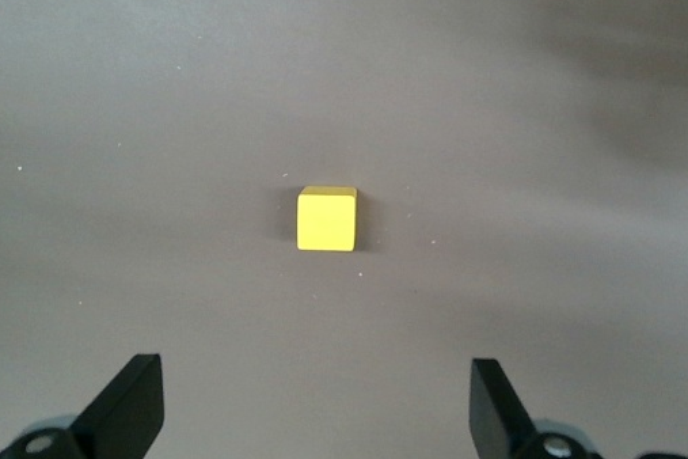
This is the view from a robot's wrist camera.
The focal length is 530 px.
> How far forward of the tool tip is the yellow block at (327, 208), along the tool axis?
29.2 centimetres
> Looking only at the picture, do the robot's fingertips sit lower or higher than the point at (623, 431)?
higher
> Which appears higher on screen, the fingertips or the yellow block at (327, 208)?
the yellow block at (327, 208)
